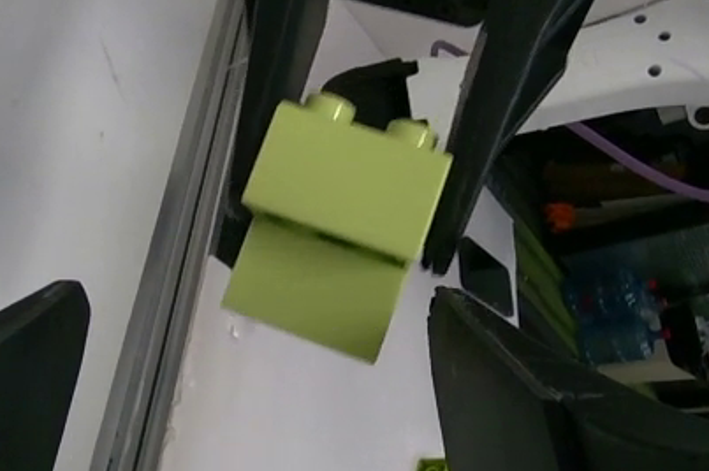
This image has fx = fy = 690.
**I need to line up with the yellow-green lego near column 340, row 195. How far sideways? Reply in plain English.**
Roughly 1.7 cm to the right for the yellow-green lego near column 340, row 195.

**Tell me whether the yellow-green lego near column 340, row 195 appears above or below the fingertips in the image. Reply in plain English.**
In the image, the yellow-green lego near column 340, row 195 is above the fingertips.

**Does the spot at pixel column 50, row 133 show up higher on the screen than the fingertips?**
Yes.

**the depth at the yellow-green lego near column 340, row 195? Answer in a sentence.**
The camera is 11.9 cm from the yellow-green lego near column 340, row 195.

